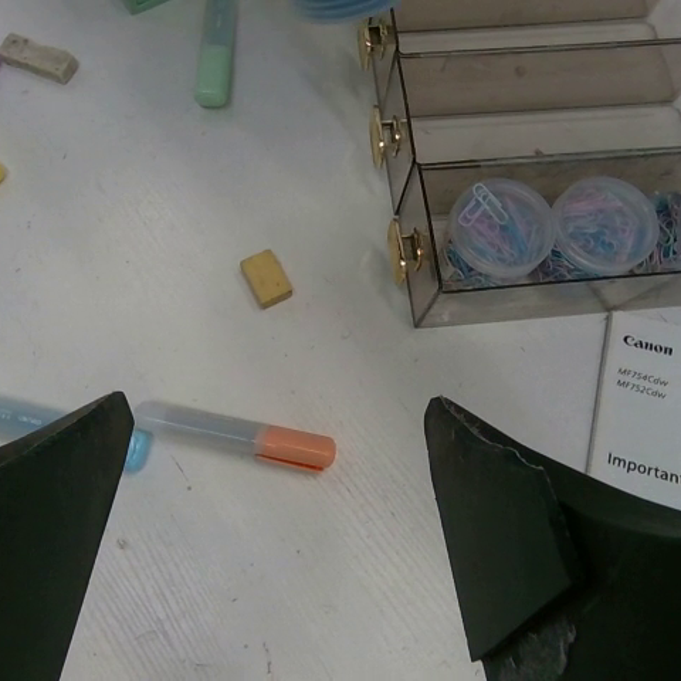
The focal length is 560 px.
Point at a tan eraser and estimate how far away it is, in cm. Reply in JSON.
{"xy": [48, 63], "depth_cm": 40.1}
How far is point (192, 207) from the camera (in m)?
0.379
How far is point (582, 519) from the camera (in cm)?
7.2
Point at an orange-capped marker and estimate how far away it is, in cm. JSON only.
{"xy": [309, 453], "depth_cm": 31.2}
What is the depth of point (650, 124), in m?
0.401
